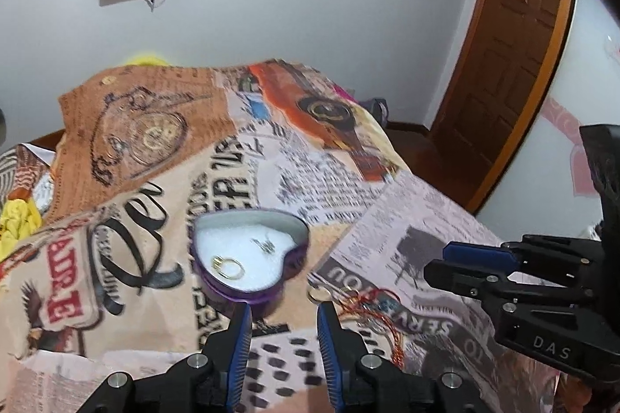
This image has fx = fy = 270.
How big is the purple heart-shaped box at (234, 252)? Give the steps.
Real size ≈ 9.1 cm
Opposite edges: (191, 238), (297, 273)
Size in the image = √((297 − 191)² + (273 − 238)²) = 112 px
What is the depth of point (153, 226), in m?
0.270
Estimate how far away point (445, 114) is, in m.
1.680
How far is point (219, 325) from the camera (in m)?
0.184
